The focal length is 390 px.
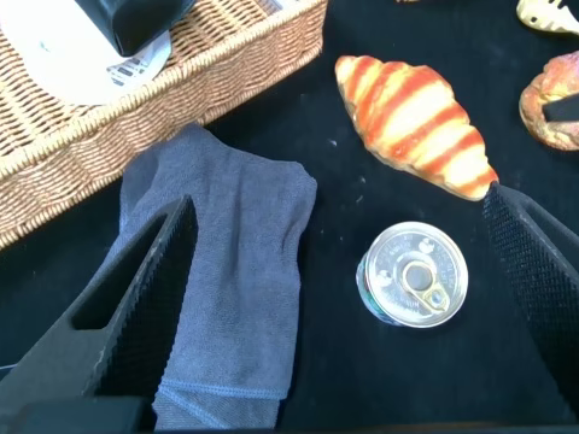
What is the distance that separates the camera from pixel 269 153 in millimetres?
297

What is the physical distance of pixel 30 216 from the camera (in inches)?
10.00

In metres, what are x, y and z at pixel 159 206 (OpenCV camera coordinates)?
(-0.082, -0.007, 0.253)

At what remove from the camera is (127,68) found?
0.287 m

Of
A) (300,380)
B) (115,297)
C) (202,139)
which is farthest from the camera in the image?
(202,139)

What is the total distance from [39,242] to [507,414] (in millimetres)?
330

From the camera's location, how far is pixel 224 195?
263mm

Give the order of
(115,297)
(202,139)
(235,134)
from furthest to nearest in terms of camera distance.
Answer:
(235,134) → (202,139) → (115,297)

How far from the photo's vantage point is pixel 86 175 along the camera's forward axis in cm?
25.8

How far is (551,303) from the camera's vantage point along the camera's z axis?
0.093 m

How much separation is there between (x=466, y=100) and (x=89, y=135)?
0.291m

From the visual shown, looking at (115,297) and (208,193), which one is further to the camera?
(208,193)

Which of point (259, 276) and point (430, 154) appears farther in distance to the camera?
point (430, 154)

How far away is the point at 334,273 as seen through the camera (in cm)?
27.2

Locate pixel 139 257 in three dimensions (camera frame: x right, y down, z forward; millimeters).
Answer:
(-36, 10, 95)

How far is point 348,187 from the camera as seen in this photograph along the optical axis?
0.960 ft

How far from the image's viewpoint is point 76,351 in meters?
0.072

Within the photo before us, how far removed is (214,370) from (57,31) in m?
0.259

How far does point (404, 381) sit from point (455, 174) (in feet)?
0.490

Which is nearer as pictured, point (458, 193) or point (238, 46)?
point (238, 46)

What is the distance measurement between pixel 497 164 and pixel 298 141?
164mm

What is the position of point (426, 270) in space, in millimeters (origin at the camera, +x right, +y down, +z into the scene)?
(87, 34, 242)

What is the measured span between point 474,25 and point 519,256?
336 millimetres
